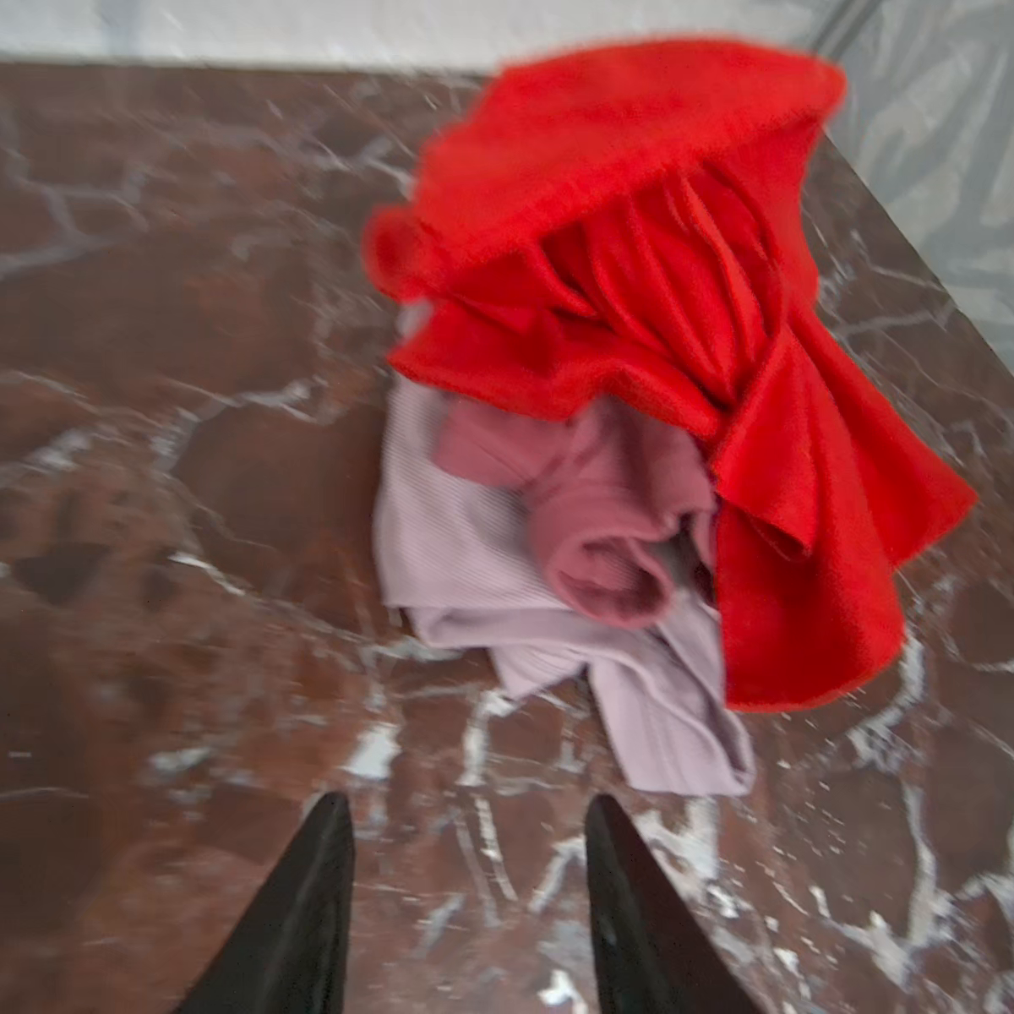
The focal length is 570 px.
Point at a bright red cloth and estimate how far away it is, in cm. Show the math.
Location: (601, 244)
Edges: (565, 56), (770, 709)
Apparent span = √((770 − 565)² + (709 − 56)²) = 684 px
Actual span ≈ 21.4 cm
Depth = focal length × actual span ÷ apparent span = 570 × 21.4 ÷ 684 = 17.8 cm
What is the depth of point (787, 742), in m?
0.265
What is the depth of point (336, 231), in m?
0.311
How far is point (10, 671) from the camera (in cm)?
19.2
